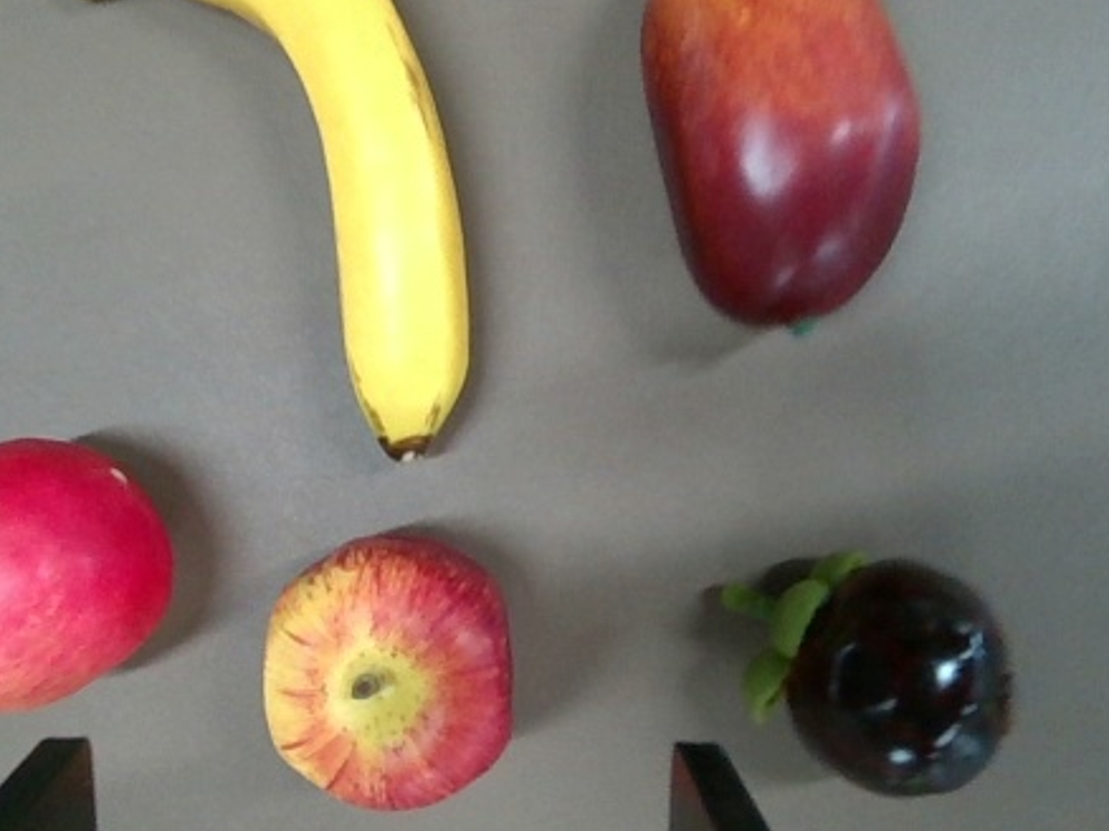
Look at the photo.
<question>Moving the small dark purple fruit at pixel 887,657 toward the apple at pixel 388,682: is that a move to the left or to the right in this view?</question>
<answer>Left.</answer>
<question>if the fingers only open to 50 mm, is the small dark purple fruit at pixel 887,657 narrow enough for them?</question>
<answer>No.</answer>
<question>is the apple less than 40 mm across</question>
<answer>No.</answer>
